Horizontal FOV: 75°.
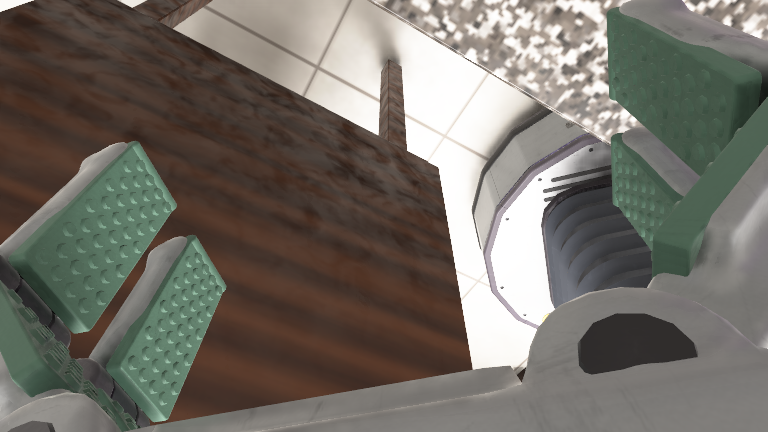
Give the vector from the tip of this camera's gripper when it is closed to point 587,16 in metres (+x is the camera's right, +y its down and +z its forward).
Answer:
(0.095, -0.081, 0.104)

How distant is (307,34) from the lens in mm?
1112

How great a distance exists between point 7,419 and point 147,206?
0.252 ft

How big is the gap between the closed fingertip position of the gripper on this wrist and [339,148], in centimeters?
46.3

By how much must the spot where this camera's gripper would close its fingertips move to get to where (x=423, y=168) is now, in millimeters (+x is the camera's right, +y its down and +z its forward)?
(53, -52, 537)

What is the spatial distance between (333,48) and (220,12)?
0.831 ft

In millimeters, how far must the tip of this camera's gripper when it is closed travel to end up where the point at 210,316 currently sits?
63

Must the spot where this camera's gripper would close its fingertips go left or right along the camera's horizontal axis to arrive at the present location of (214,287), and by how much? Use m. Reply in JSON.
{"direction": "left", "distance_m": 0.049}

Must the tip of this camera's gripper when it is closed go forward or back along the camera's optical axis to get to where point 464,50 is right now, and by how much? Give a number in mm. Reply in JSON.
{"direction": "forward", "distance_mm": 114}

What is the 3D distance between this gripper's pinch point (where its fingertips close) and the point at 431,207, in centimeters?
46.6

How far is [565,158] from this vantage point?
99.2 cm

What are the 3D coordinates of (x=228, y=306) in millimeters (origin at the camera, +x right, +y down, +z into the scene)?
(-103, 60, 331)

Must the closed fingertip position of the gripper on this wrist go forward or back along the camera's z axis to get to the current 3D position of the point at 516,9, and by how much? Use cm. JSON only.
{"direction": "forward", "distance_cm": 10.3}

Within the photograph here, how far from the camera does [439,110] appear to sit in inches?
47.63

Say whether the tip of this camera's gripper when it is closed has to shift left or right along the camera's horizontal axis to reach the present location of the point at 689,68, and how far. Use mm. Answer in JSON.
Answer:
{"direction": "right", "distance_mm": 49}

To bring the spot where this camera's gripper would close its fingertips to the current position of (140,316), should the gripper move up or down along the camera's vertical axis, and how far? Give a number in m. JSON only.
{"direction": "down", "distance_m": 0.035}

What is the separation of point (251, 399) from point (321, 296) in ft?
0.353

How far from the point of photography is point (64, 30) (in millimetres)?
475

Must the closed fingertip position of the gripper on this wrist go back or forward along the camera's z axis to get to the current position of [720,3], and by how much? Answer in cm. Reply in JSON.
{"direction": "forward", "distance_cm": 10.1}

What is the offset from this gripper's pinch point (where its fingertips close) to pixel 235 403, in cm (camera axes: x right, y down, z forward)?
(-8.4, 11.7, 15.4)
